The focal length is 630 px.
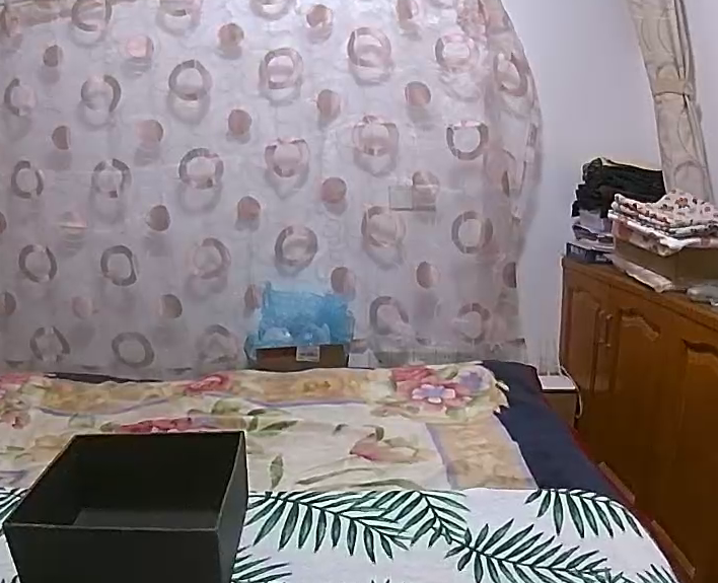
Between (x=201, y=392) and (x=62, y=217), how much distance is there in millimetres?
1065

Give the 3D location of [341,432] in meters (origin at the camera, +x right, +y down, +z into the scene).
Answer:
(-0.034, 0.283, 1.248)

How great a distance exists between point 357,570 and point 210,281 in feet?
6.326

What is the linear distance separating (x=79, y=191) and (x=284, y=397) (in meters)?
1.215

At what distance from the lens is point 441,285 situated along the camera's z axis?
224.6 centimetres

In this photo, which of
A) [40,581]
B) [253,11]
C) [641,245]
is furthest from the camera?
[253,11]

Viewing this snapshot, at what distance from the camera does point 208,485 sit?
0.409 metres

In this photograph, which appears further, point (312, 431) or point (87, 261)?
point (87, 261)

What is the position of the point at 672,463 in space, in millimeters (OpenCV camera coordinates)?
(884, 393, 1518)

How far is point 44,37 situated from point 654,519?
2541 millimetres

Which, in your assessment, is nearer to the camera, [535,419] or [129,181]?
[535,419]

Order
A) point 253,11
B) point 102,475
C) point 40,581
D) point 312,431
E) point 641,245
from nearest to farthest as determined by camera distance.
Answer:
point 40,581 < point 102,475 < point 312,431 < point 641,245 < point 253,11

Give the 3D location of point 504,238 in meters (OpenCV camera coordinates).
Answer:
(0.531, -0.206, 2.236)

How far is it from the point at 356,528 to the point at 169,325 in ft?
6.310

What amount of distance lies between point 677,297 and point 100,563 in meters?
1.630

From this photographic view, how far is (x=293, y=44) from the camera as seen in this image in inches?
82.67

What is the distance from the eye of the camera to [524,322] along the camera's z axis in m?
2.323

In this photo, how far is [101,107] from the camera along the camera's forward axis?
204.8 centimetres

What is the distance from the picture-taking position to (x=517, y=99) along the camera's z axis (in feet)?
7.136

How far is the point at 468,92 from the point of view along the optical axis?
7.078ft

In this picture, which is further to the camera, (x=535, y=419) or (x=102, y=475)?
(x=535, y=419)

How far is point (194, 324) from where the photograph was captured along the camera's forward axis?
7.242 feet

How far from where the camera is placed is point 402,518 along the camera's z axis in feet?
1.354
